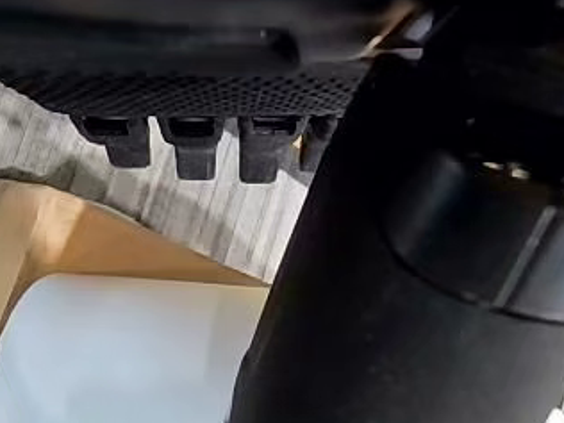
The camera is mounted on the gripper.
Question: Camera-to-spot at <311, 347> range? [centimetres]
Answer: 7.8 cm

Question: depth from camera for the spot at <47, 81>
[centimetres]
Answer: 8.4 cm

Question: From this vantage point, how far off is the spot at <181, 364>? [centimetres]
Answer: 27.3 cm

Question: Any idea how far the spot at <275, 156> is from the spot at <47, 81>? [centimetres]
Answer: 8.2 cm

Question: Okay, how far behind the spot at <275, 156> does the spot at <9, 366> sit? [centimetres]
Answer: 23.5 cm

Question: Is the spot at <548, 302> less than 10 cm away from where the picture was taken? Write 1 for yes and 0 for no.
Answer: 1

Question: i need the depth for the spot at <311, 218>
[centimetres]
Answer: 7.8 cm

